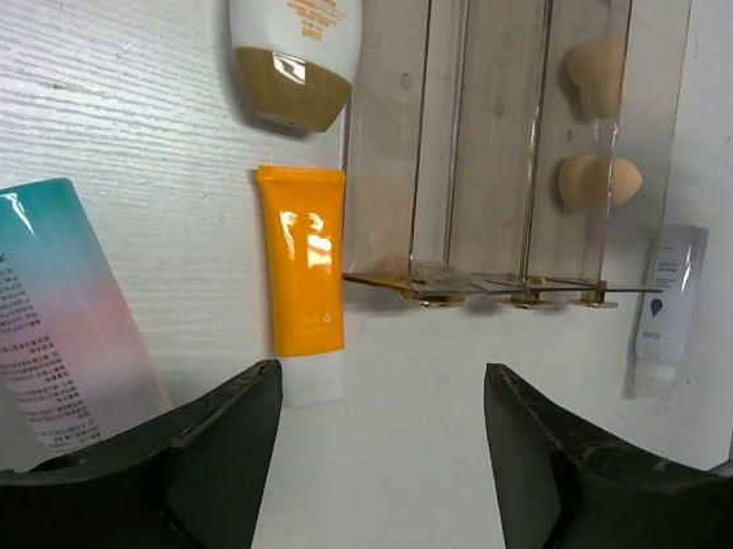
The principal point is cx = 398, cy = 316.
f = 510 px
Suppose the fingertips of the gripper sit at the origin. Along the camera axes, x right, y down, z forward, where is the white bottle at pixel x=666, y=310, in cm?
(25.0, -2.2, 31.3)
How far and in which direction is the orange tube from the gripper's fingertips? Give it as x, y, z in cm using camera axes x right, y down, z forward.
(-4.0, -7.2, 9.3)
